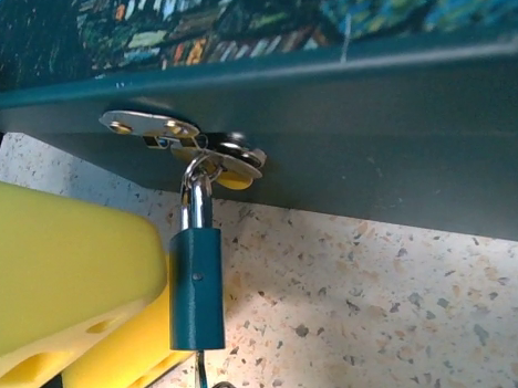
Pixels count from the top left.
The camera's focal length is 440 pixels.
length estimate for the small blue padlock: 3.9 cm
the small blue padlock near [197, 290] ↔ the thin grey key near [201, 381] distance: 2.0 cm
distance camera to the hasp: 8.1 cm
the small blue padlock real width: 1.1 cm
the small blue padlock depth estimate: 8.5 cm
